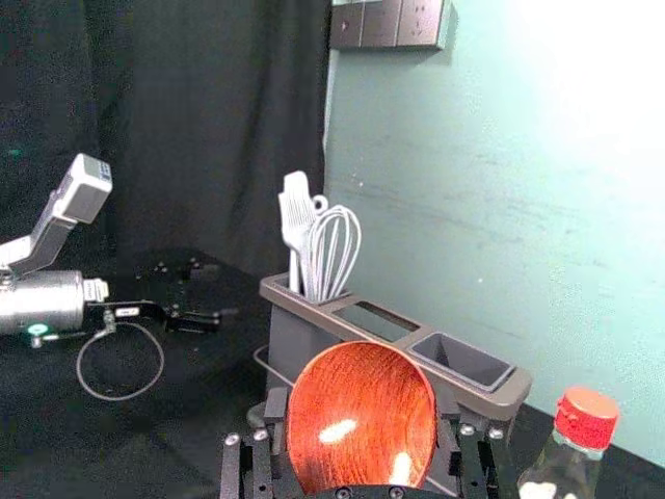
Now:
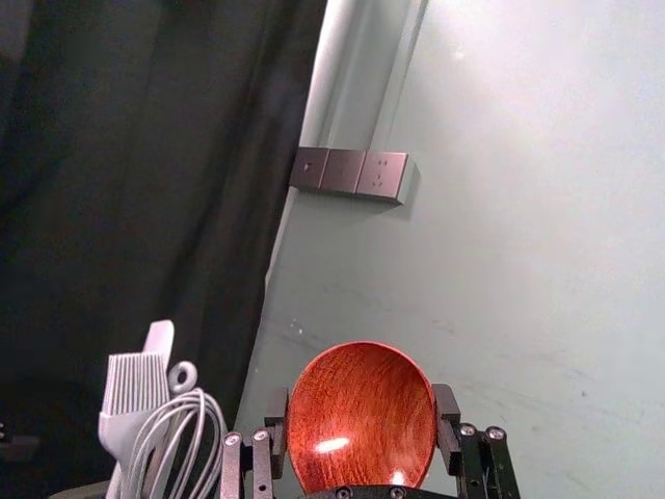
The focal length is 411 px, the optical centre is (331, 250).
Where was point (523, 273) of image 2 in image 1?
[560, 99]
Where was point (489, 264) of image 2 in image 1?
[529, 95]
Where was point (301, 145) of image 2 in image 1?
[335, 3]
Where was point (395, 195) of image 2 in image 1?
[435, 42]
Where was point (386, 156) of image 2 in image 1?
[422, 1]
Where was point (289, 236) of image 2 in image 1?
[337, 99]
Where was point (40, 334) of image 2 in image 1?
[157, 215]
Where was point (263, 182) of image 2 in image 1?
[306, 49]
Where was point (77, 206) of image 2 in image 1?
[156, 103]
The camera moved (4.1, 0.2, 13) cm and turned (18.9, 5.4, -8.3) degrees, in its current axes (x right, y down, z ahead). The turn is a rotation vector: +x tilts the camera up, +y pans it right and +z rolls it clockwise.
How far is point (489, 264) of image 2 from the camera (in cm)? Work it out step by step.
Same point in image 1: (529, 95)
Lens distortion: small
Corrected for the turn = (529, 95) rotated by (-18.9, -5.4, 8.3) degrees = (483, 264)
Shift in x = 483 - 489 = -6 px, too small to triangulate
Depth: about 66.6 cm
